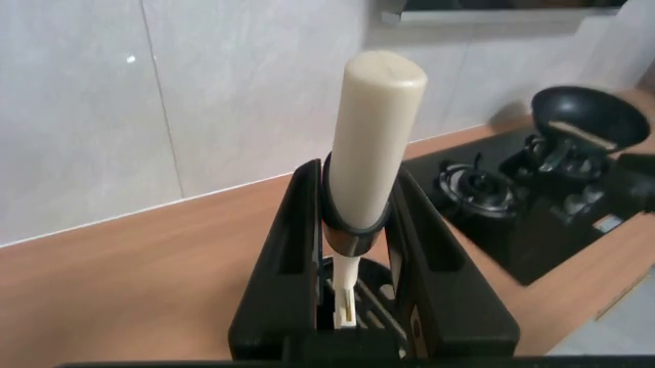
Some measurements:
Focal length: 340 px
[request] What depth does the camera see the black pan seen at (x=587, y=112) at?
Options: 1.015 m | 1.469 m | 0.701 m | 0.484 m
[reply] 1.015 m
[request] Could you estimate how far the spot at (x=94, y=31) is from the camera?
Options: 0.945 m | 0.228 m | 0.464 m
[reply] 0.464 m
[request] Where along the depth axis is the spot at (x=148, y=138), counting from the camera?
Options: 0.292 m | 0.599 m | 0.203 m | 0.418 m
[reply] 0.599 m
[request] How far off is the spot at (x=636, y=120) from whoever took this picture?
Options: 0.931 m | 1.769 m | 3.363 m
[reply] 0.931 m
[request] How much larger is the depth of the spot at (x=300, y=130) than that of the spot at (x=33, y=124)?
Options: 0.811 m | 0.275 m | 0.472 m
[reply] 0.275 m
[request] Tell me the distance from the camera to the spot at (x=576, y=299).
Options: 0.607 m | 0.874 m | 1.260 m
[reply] 0.607 m
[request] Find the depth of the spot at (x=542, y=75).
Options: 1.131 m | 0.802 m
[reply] 1.131 m
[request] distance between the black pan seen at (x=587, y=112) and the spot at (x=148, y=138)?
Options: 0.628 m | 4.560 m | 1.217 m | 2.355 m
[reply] 1.217 m
